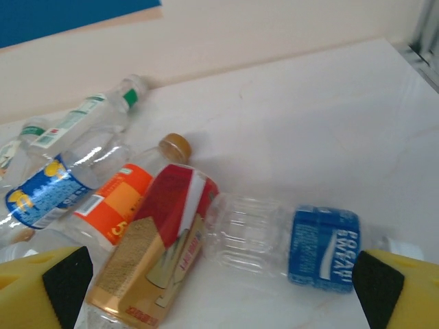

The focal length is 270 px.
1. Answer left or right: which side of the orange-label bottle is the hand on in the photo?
right
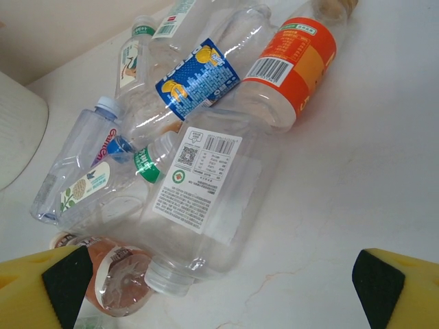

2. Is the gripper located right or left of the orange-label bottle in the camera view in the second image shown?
left
